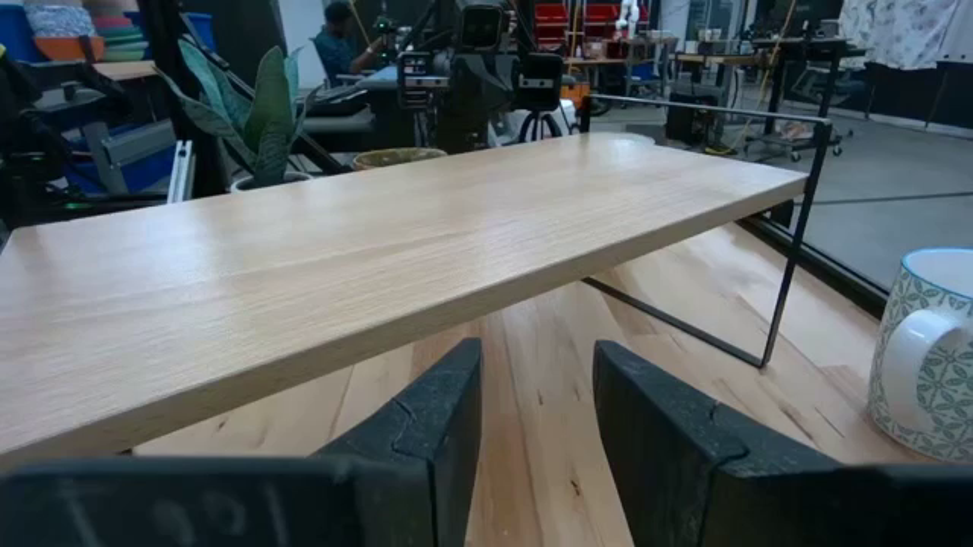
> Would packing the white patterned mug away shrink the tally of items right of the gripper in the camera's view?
yes
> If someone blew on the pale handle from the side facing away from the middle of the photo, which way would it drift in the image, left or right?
left
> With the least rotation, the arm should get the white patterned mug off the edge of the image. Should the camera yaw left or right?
left
